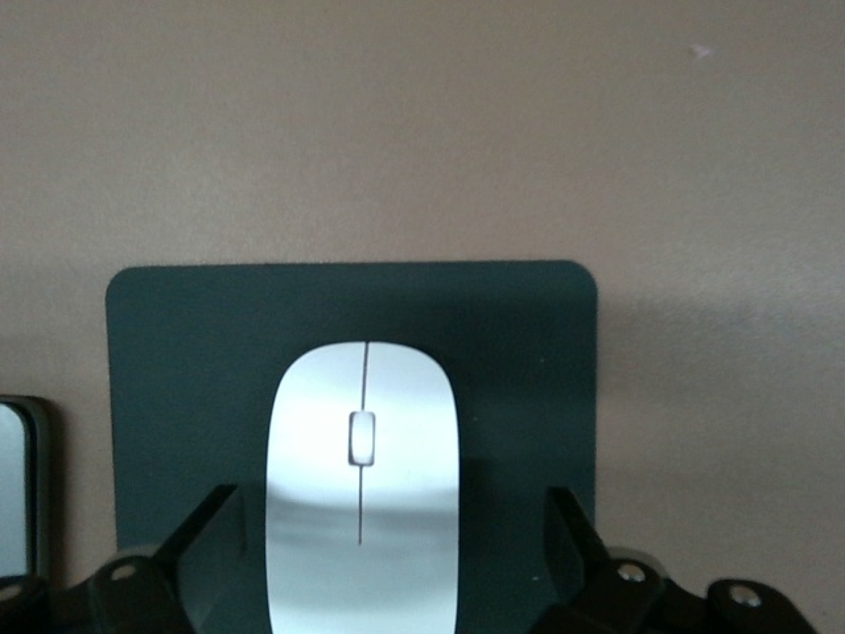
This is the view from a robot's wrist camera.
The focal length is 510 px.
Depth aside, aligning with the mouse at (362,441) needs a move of 1 centimetre to the left and 3 centimetres up.
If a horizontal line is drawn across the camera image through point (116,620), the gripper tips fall above it.
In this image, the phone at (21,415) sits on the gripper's left.
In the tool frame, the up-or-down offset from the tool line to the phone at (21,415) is 3 centimetres up.
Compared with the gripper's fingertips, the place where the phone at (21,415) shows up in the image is higher.
